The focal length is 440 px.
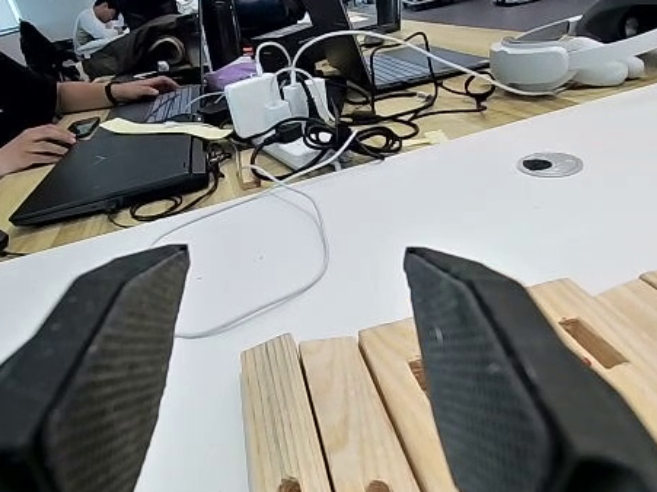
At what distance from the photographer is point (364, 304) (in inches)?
12.78

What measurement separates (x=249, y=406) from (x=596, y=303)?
0.192 metres

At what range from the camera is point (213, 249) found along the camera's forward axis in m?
0.423

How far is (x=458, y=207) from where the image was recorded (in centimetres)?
42.4

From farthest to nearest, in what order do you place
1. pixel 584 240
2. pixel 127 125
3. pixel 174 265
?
1. pixel 127 125
2. pixel 584 240
3. pixel 174 265

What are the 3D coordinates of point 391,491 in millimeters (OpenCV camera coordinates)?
(26, 104, 189)

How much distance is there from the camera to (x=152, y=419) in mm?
78

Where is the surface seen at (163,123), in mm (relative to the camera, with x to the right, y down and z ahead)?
(-325, -243, 850)

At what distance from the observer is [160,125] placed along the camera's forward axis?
790 millimetres

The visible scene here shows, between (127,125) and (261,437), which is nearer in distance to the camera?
(261,437)

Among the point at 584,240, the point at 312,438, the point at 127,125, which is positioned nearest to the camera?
the point at 312,438

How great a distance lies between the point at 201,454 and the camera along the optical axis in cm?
23.8

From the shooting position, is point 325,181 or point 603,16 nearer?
point 325,181

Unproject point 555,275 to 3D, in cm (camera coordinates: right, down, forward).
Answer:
(15.9, 2.1, 32.4)

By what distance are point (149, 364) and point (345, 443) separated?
0.513 feet

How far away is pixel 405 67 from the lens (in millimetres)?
900

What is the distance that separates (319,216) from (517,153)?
0.232m

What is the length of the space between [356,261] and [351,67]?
1.889 feet

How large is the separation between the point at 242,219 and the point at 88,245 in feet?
0.570

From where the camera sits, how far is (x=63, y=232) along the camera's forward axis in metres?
0.524

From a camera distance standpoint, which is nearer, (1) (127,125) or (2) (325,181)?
(2) (325,181)

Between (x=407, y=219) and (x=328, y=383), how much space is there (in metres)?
0.219

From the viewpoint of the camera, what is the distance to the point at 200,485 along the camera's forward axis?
22.4cm
